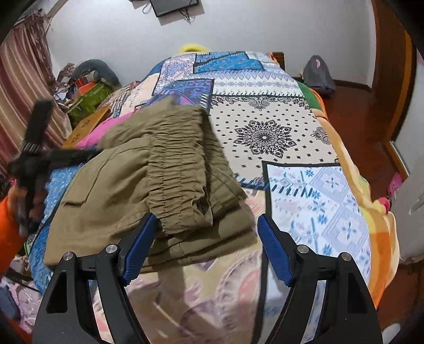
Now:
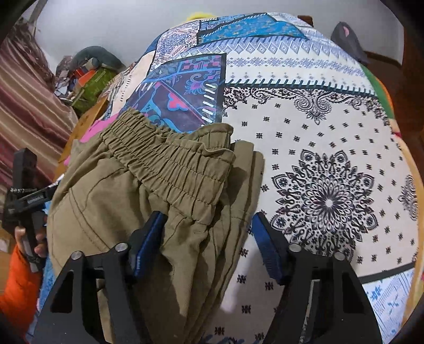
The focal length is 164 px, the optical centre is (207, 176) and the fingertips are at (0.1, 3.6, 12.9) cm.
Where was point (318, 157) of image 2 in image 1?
[258, 122]
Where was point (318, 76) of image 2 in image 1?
[265, 90]
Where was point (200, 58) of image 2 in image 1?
[199, 80]
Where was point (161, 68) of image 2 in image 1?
[174, 83]
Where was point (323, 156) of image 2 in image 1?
[261, 122]
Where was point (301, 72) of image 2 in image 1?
[255, 89]
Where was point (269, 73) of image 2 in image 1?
[237, 90]
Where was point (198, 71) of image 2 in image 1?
[198, 87]
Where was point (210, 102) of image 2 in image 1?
[204, 102]
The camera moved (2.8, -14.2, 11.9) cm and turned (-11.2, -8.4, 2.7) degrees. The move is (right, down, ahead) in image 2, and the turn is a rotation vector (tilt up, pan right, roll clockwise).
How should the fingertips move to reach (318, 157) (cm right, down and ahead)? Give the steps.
In image 1: (258, 122)
Lens distortion: too large to triangulate
Estimated depth: about 12.6 cm
Right of the camera: about 10.3 cm
Down from the camera: about -1.8 cm
Offset = (right, down, depth) - fingertips = (10.3, -1.8, 12.6) - (0.1, 3.6, 12.9) = (10.2, -5.4, -0.3) cm
Between the fingers? no
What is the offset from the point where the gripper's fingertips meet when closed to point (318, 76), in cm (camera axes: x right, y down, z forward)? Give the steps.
In image 1: (265, 90)
Lens distortion: too large to triangulate
Estimated depth: about 14.6 cm
Right of the camera: about 14.5 cm
Down from the camera: about -13.0 cm
Offset = (right, down, depth) - fingertips = (14.5, -13.0, 14.6) - (0.1, 3.6, 12.9) = (14.4, -16.6, 1.7) cm
Between the fingers? no
